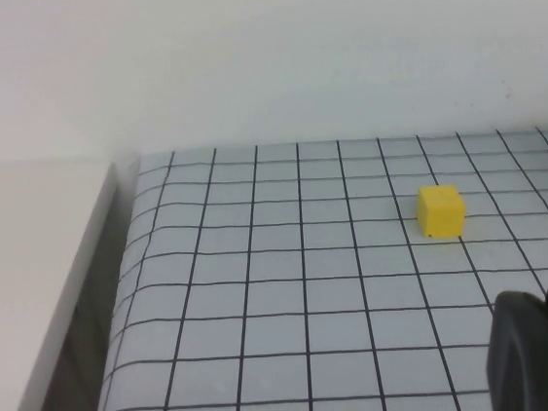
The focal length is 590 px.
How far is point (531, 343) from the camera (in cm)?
9.1
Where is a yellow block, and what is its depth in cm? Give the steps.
Position in the image: (442, 210)
Endpoints: (440, 185), (440, 238)
Apparent span = 238 - 185 = 53 px
Actual span ~ 4.6 cm
Distance = focal length * actual span / apparent span = 590 * 4.6 / 53 = 51.2 cm
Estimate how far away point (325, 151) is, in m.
0.653
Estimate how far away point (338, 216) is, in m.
0.551
